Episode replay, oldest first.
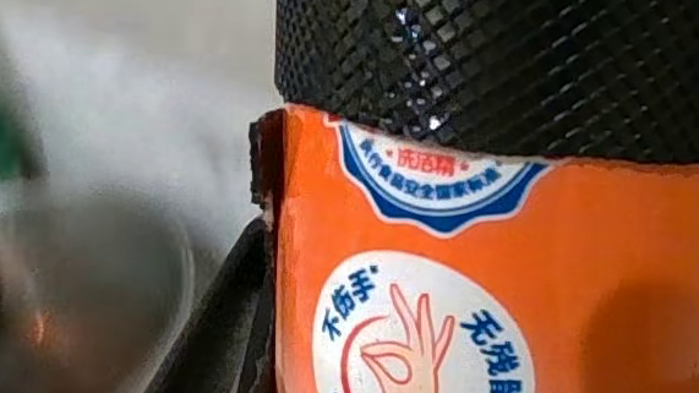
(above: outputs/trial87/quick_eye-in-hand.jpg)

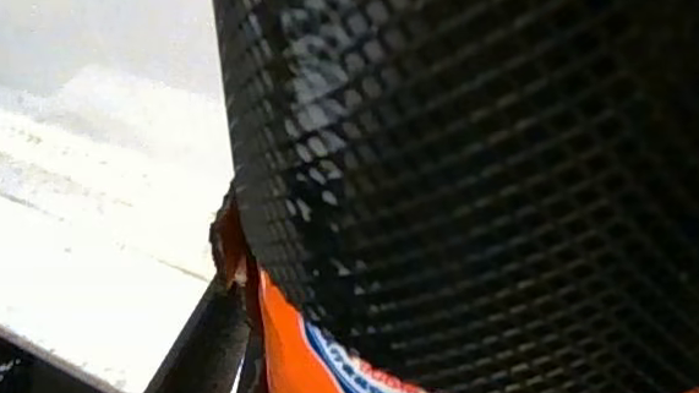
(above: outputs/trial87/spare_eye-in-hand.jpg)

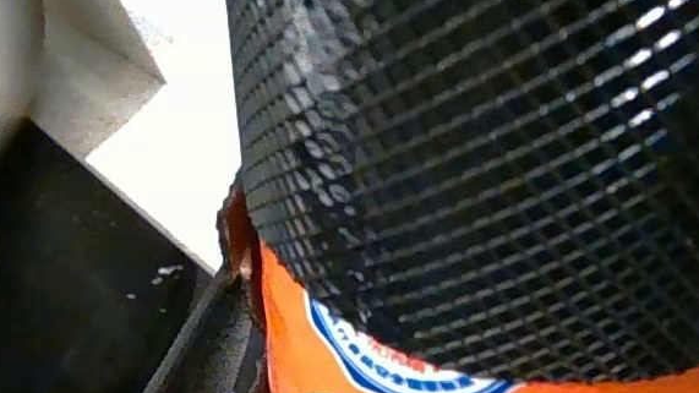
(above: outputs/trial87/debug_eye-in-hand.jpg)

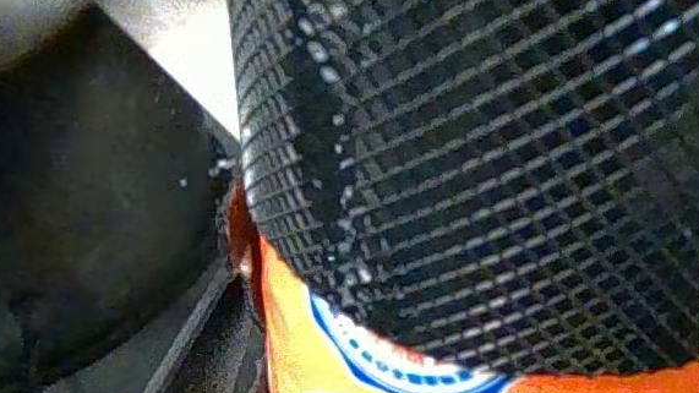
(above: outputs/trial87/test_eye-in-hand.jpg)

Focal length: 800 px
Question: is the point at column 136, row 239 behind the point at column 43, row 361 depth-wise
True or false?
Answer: True

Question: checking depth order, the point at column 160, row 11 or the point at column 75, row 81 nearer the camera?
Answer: The point at column 75, row 81

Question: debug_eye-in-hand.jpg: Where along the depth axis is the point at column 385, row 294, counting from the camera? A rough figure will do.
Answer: 3 in

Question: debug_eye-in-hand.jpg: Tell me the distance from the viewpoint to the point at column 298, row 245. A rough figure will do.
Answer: 4 in

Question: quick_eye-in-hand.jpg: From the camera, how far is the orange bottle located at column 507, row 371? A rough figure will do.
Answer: 3 in

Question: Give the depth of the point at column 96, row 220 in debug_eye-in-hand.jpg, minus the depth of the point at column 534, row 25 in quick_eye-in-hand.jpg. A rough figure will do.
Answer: 9 in

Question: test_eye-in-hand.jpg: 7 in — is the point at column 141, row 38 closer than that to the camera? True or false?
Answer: False

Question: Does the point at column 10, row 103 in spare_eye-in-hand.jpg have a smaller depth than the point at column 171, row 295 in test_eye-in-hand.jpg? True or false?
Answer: False

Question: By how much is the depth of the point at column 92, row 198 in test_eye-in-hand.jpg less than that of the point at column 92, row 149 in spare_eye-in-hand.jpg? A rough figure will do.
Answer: 2 in

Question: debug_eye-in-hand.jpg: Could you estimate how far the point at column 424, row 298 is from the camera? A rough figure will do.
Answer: 3 in

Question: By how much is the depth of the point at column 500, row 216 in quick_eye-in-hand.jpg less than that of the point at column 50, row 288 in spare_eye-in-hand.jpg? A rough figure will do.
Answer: 10 in

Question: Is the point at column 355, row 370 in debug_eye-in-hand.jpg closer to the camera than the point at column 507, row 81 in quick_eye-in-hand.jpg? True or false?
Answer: False

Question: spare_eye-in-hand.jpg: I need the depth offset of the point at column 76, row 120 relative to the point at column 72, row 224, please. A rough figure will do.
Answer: -2 in

